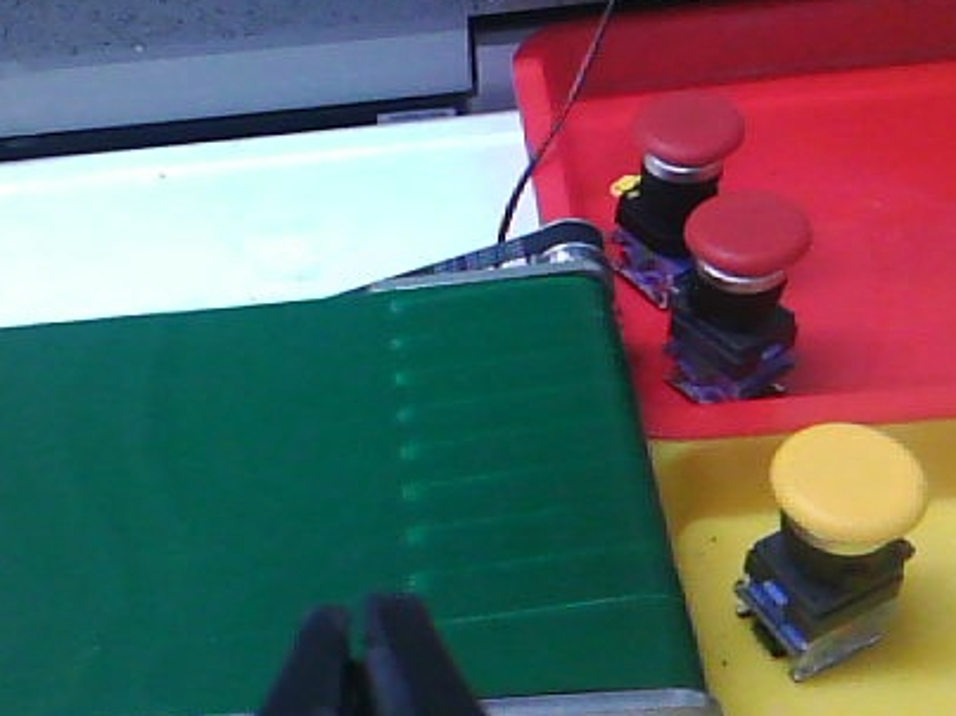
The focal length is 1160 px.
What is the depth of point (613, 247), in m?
0.472
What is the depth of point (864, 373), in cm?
41.3
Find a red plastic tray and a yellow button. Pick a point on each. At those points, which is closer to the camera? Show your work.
Red plastic tray: pixel (935, 112), depth ≈ 51.0 cm
Yellow button: pixel (845, 480), depth ≈ 29.8 cm
Comparison: 29.8 < 51.0
Closer to the camera: yellow button
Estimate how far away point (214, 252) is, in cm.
51.6
